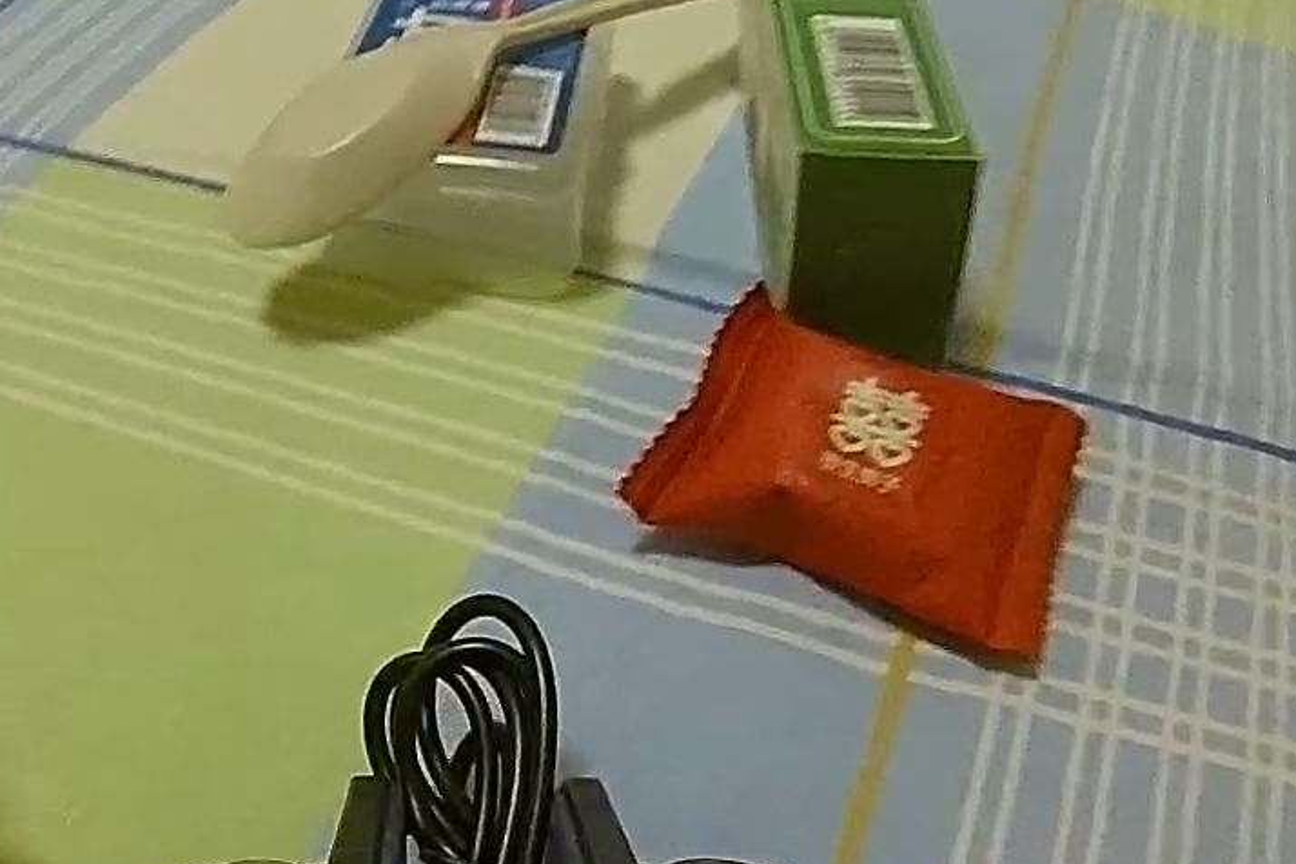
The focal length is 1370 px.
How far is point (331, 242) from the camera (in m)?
0.284
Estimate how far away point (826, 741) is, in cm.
19.5
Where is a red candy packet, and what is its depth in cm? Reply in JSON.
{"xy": [917, 487], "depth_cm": 20.5}
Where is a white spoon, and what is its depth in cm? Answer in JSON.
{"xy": [383, 111], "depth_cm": 24.7}
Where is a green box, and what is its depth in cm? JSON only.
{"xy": [866, 160], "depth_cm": 20.5}
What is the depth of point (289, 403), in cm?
25.1
